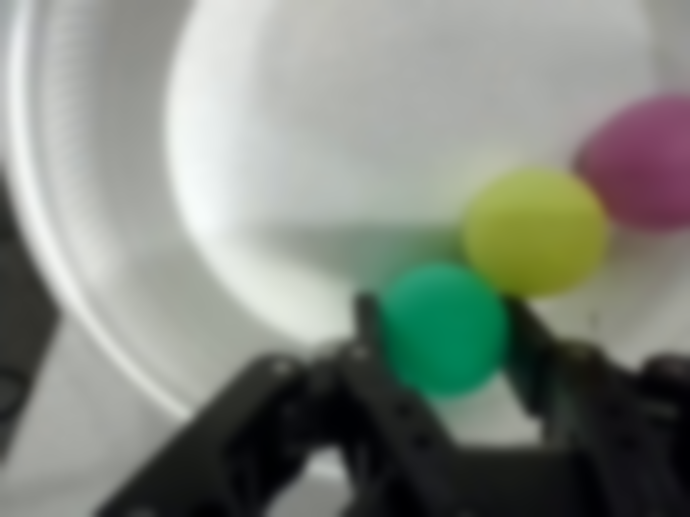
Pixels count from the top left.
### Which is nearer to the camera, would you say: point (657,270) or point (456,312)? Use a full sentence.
Between point (456,312) and point (657,270), the nearer to the camera turns out to be point (456,312).

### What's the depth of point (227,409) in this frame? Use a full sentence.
Point (227,409) appears at a camera distance of 10 centimetres.

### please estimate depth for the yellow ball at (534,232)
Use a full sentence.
The z-distance from the camera to the yellow ball at (534,232) is 15 centimetres.

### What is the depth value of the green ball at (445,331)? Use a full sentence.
The depth at the green ball at (445,331) is 14 centimetres.

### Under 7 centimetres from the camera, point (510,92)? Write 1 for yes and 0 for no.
0

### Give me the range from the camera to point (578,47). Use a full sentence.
The picture puts point (578,47) at a depth of 16 centimetres.

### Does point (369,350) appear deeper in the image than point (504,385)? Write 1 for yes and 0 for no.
0

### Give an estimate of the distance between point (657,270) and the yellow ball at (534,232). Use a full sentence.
From point (657,270) to the yellow ball at (534,232) it is 7 centimetres.

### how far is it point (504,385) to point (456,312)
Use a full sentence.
The distance separating point (504,385) and point (456,312) is roughly 7 centimetres.

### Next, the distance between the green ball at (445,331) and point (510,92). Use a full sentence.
The distance of the green ball at (445,331) from point (510,92) is about 8 centimetres.

